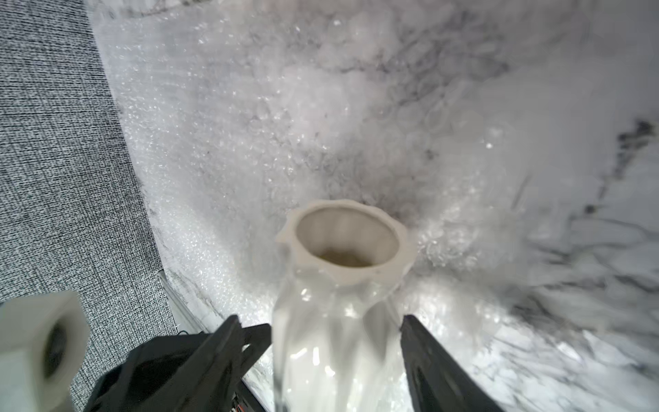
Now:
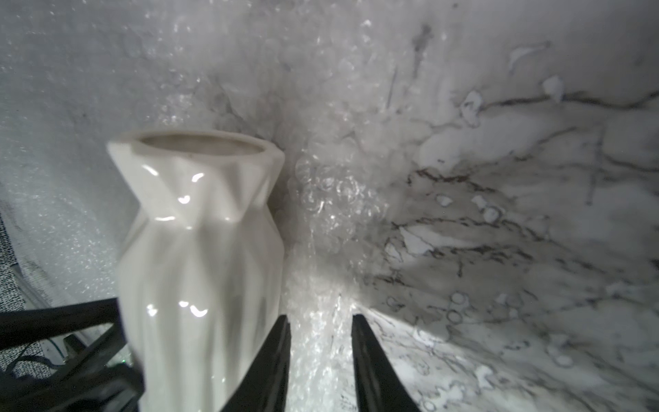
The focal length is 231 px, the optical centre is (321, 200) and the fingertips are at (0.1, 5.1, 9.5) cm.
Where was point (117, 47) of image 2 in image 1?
[250, 112]
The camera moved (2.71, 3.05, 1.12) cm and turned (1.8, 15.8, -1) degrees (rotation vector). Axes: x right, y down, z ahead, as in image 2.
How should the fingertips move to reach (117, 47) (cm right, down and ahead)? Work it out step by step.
In image 1: (250, 112)
Lens distortion: small
With the camera's turn undone = (250, 112) rotated by (-1.8, -15.8, 1) degrees = (175, 107)
Shift in y = 107 - 47 = 60 px
Pixels from centre = 107 - 200 = -93 px
Depth = (focal length * move down - pixels from centre * move ahead) / shift = (231 * 3.05 - (-93) * 1.12) / 60 = (704.55 - (-104.16)) / 60 = 808.71 / 60 = 13.5 cm
Right of the camera: about -11.9 cm
Down from the camera: about -8.3 cm
From the fingertips = (right, down, depth) - fingertips = (-11.9, -8.3, 13.5) - (0.1, 5.1, 9.5) = (-12.0, -13.4, 4.0) cm
Between the fingers? no
